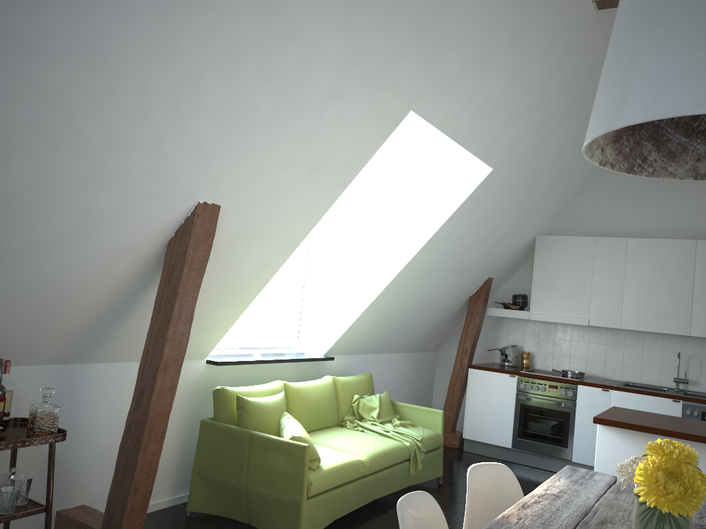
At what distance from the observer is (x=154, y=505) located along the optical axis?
387cm

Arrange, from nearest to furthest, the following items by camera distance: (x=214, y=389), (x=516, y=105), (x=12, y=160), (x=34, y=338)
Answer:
(x=12, y=160), (x=34, y=338), (x=214, y=389), (x=516, y=105)

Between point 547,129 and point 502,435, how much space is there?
3.14m

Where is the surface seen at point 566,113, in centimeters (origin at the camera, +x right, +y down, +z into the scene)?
(168, -119, 482)

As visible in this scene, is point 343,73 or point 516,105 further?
point 516,105

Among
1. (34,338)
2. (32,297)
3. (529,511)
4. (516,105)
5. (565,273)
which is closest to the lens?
(529,511)

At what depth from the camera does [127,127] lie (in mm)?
2463

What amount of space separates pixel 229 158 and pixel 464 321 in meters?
4.86

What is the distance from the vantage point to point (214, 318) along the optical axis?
3887 millimetres

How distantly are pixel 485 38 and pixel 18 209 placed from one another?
2565mm

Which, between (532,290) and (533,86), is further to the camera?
(532,290)

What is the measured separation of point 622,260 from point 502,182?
187 cm

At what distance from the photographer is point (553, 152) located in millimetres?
5226

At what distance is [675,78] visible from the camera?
4.76ft

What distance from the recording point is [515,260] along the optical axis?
6.75 meters

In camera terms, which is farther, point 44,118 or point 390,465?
point 390,465

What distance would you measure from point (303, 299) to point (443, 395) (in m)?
2.78

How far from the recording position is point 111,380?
3.57m

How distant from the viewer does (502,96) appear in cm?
404

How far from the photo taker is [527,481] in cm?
553

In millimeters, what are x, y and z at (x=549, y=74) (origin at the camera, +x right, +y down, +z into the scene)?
(1358, -1310, 4218)

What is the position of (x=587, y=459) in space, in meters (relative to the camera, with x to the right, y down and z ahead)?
(2.21, 1.84, 5.77)

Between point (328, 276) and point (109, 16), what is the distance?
3552mm
